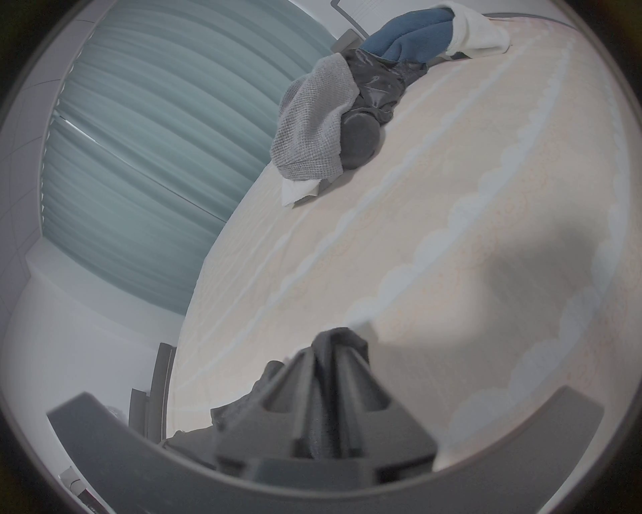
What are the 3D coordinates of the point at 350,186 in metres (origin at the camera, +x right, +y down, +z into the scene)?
(0.031, -0.074, 0.174)

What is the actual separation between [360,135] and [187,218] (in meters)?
1.650

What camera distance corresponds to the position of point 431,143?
116mm

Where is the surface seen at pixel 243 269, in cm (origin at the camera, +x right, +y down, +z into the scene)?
(-14.4, 2.3, 30.8)

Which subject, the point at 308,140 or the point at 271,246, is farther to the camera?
the point at 271,246

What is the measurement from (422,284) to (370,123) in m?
0.175

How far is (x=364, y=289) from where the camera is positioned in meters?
0.109

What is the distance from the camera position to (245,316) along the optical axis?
0.717ft

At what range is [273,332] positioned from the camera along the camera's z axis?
157 mm

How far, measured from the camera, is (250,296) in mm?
234

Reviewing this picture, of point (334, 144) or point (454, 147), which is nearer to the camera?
point (454, 147)

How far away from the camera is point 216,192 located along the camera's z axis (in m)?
1.220

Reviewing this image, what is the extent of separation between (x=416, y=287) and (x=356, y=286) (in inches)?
1.60

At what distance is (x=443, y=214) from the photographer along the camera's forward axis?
0.089m

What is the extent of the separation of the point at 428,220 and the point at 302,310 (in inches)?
4.60

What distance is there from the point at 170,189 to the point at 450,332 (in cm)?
172.9

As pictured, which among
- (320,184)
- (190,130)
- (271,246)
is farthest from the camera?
(190,130)

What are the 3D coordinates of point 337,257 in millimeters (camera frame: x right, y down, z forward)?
(14, 0, 140)

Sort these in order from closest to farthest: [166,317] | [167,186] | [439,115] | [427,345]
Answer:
[427,345] < [439,115] < [167,186] < [166,317]

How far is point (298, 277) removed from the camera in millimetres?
169

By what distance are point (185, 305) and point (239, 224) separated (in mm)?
2037

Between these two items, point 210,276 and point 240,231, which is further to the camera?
point 210,276

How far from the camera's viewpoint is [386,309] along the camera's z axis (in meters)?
0.092
